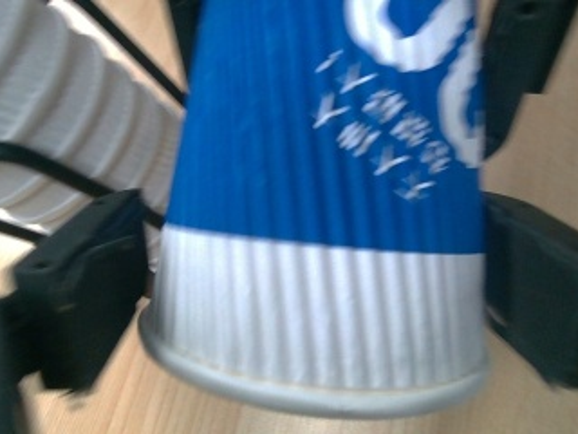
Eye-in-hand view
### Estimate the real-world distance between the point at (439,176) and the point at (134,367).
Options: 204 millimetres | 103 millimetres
204 millimetres

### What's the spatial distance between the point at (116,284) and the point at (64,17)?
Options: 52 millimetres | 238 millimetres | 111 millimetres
111 millimetres

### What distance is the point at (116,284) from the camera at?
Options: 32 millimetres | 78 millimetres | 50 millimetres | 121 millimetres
78 millimetres

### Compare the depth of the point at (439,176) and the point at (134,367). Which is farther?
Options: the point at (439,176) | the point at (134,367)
the point at (134,367)

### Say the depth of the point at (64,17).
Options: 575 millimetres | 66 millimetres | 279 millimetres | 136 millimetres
136 millimetres

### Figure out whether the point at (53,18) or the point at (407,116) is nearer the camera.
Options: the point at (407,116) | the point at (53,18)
the point at (407,116)

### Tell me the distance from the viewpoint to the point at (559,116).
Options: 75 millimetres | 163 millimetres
163 millimetres

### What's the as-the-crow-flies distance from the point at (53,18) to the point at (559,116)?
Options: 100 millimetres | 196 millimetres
196 millimetres

